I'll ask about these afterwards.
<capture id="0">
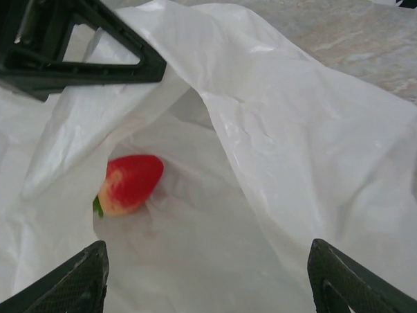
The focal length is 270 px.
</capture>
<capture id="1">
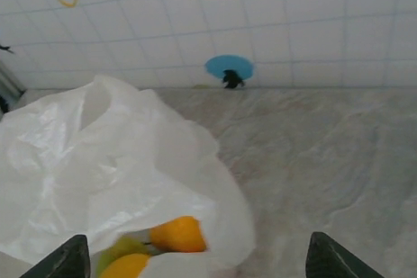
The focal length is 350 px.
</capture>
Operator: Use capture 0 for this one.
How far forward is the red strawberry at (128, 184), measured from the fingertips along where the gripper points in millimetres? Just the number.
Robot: 159
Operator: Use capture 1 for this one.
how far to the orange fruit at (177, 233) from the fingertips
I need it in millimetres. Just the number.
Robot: 327
